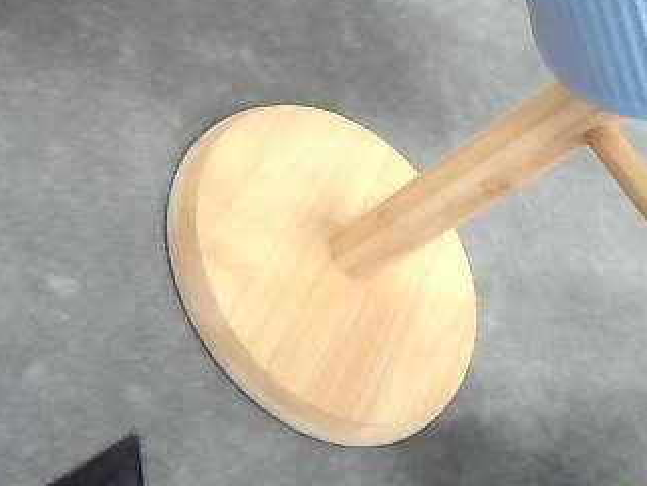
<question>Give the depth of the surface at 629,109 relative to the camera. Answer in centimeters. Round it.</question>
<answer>22 centimeters or so.</answer>
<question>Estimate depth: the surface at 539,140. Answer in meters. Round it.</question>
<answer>Roughly 0.30 meters from the viewpoint.</answer>
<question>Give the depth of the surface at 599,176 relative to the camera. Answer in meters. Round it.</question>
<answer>About 0.57 meters from the camera.</answer>
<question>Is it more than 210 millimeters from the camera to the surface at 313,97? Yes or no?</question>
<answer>yes</answer>
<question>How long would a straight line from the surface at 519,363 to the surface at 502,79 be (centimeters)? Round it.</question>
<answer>I get 19 centimeters.</answer>
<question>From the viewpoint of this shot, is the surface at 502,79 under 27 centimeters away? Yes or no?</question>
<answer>no</answer>
